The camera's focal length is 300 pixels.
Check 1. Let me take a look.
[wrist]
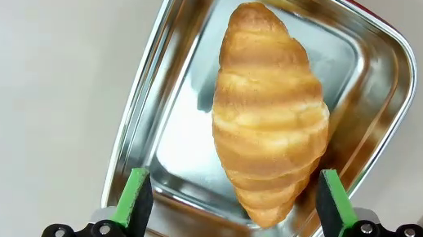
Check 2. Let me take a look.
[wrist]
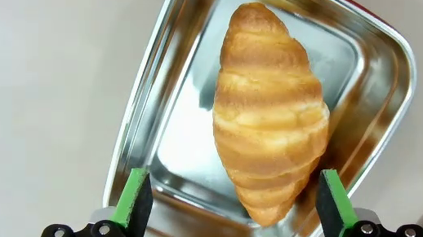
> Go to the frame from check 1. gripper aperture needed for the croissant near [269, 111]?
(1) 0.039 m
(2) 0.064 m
2
